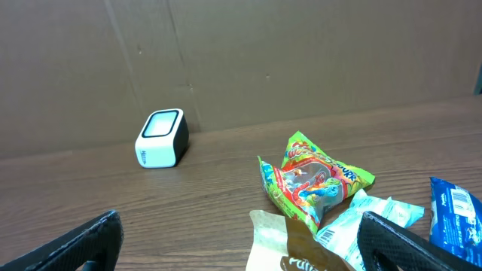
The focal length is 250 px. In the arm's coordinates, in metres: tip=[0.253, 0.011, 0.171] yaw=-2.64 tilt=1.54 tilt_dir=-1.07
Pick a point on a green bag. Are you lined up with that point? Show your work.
Green bag: at (312, 181)
Going straight down, the gripper lands: below the image
Error right in the image: about 0.074 m
Error up in the image: about 0.191 m
Image right, in the arm's axes = (cos(yaw), sin(yaw)) = (cos(-2.64), sin(-2.64)) = (-0.877, -0.481)
Image up, in the arm's axes = (-sin(yaw), cos(yaw)) = (0.481, -0.877)
Move = error right * image right + error up * image up = 0.074 * (-0.877, -0.481) + 0.191 * (0.481, -0.877) = (0.027, -0.203) m
Goal = tip + move = (0.253, 0.011) + (0.027, -0.203) = (0.280, -0.192) m
Distance to move = sqrt(0.027^2 + (-0.203)^2) = 0.205 m
Lined up (within 0.02 m)? 0.205 >= 0.02, so no
